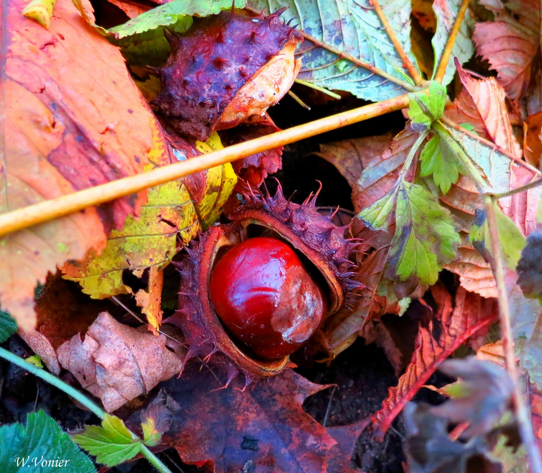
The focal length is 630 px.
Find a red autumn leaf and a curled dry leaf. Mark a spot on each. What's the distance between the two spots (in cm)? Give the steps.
Red autumn leaf: at (251, 426), depth ≈ 18.0 cm
Curled dry leaf: at (157, 230), depth ≈ 16.5 cm
Offset across the image ≈ 6.1 cm
Depth offset = 18.0 − 16.5 = 1.5 cm
Straight-line distance = √(offset across the image² + depth offset²) = √(6.1² + 1.5²) = 6.3 cm
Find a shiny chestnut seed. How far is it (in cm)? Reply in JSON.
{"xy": [265, 297], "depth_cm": 16.2}
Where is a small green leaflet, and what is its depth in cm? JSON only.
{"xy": [415, 231], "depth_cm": 17.2}
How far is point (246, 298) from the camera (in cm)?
16.3
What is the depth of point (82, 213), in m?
0.136
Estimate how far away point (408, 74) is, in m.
0.193
